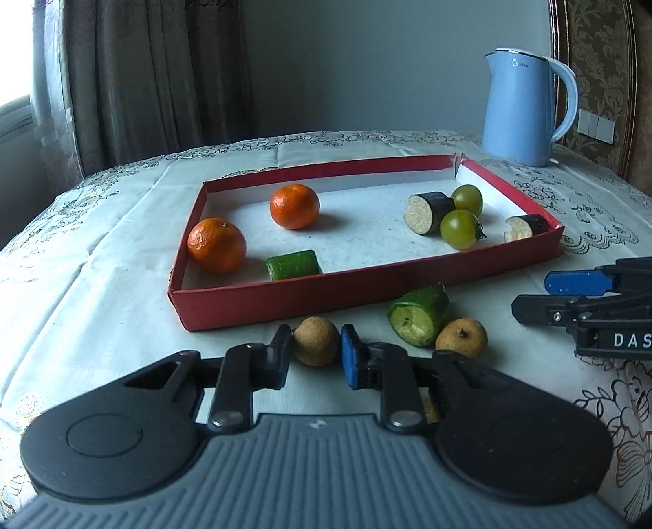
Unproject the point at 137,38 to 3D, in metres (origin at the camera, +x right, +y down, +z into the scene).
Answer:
(-0.520, -0.632, 0.580)

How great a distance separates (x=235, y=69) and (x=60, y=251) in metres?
1.158

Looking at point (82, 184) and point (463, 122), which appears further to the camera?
point (463, 122)

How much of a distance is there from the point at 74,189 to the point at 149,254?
44.2 cm

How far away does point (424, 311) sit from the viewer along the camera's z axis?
150 millimetres

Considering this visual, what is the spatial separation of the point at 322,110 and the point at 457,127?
0.561 meters

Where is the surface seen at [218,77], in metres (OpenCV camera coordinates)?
(-0.401, -0.725, 1.012)

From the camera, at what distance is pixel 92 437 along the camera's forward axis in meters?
0.044

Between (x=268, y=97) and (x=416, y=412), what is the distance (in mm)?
1362

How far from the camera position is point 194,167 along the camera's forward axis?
47.2cm

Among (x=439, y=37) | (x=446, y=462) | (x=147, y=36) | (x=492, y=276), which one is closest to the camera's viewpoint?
(x=446, y=462)

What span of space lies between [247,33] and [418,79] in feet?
2.479

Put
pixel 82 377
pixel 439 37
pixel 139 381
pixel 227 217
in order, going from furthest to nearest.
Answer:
pixel 439 37, pixel 227 217, pixel 82 377, pixel 139 381

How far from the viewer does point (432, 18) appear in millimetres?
848

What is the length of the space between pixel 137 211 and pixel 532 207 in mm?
458

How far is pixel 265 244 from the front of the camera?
25.6 cm

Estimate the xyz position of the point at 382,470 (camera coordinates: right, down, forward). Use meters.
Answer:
(0.012, 0.040, 0.046)

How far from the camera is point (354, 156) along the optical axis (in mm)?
475

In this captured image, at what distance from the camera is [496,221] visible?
0.277 meters

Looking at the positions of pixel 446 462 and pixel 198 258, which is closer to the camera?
pixel 446 462

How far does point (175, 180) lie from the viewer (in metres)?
0.431

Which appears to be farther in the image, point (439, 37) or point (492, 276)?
point (439, 37)

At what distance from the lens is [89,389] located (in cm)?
13.3
